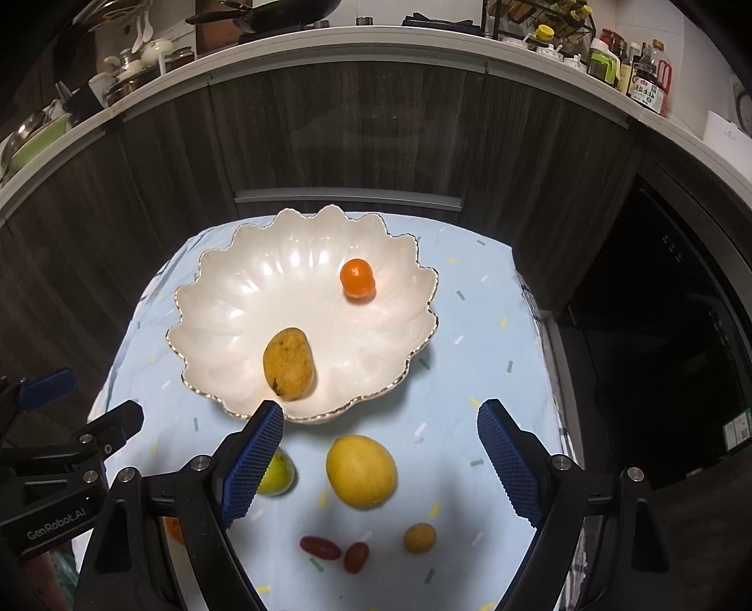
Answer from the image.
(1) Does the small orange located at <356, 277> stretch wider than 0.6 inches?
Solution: yes
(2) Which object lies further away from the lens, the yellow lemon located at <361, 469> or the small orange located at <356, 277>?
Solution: the small orange
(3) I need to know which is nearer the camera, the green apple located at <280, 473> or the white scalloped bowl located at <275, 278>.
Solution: the green apple
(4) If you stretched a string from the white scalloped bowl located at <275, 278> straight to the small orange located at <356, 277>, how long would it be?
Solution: 0.119 metres
